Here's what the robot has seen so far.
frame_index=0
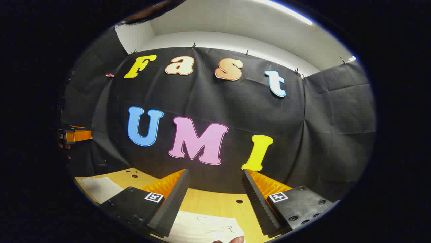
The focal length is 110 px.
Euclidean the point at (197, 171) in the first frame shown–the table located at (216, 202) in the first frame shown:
33 cm.
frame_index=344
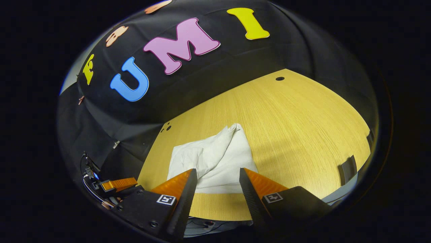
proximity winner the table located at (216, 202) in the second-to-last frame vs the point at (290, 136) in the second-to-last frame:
The table located at (216, 202) in the second-to-last frame.
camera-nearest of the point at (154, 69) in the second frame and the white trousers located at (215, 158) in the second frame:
The white trousers located at (215, 158) in the second frame.
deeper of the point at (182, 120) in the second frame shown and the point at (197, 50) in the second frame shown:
The point at (182, 120) in the second frame shown.
